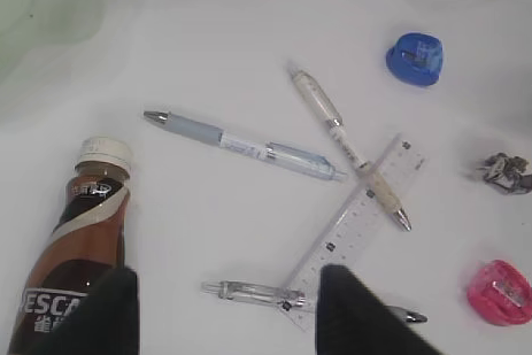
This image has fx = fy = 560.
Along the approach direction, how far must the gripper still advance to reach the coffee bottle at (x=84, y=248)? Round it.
Approximately 17 cm.

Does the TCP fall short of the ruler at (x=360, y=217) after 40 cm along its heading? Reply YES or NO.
NO.

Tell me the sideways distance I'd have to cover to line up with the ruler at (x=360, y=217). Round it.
9 cm right.

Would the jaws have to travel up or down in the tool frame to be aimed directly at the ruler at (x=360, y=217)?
Down.

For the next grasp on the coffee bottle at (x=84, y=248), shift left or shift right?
Left.

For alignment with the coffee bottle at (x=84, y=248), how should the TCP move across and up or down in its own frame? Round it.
8 cm left and 8 cm down.

